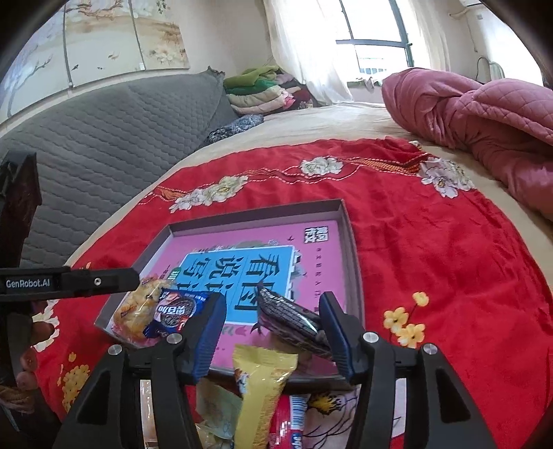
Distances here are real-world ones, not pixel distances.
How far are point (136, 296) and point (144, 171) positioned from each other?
79.9cm

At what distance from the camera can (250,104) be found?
154.8 centimetres

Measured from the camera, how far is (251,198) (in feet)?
1.270

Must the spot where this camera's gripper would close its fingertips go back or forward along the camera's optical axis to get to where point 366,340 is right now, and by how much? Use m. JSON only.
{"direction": "back", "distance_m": 0.057}

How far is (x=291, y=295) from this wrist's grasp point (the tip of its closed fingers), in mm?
81

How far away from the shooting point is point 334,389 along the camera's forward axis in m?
0.119

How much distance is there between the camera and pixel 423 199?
0.874ft

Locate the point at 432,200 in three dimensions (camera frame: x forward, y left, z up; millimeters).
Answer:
(261, -248, 64)

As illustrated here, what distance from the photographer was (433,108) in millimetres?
395

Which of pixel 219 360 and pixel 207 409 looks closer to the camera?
pixel 207 409

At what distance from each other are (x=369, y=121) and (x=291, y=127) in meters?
0.360

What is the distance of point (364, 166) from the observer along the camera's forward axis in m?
0.374

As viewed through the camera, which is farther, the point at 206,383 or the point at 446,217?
the point at 446,217

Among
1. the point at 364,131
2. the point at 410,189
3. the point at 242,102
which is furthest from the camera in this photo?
the point at 242,102

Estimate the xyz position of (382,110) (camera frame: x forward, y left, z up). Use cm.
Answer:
(95.0, -63.8, 77.0)

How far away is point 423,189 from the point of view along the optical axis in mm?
287

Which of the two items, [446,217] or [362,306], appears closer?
[362,306]

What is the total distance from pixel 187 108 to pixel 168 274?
122.1cm

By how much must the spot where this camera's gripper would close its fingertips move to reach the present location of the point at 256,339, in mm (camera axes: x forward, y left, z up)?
(45, 17, -50)

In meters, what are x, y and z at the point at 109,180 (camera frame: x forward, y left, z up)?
(0.614, 0.638, 0.239)

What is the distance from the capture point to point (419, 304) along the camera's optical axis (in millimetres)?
154

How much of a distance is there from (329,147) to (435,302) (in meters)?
0.477

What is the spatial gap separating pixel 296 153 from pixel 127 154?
718 mm

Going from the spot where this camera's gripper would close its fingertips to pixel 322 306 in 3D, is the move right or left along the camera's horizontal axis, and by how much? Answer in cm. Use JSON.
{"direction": "right", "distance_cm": 2.5}

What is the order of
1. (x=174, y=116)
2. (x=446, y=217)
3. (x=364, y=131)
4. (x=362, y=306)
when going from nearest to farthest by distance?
(x=362, y=306), (x=446, y=217), (x=364, y=131), (x=174, y=116)

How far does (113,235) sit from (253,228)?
411 millimetres

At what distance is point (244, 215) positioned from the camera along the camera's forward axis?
31.5cm
